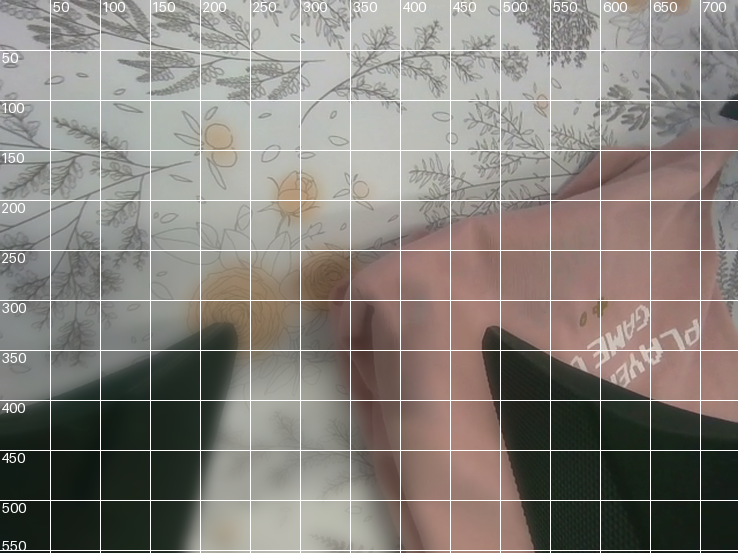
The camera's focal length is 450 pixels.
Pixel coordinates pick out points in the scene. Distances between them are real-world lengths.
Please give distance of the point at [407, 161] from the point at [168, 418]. 0.155 metres.
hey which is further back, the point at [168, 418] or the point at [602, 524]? The point at [168, 418].
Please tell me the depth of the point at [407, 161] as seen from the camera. 0.212 metres.
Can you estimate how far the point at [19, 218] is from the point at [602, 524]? 0.190 metres.
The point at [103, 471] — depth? 0.075 metres.
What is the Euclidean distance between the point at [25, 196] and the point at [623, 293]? 0.265 metres.
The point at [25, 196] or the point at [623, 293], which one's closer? The point at [25, 196].
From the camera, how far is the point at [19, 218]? 0.156 metres.
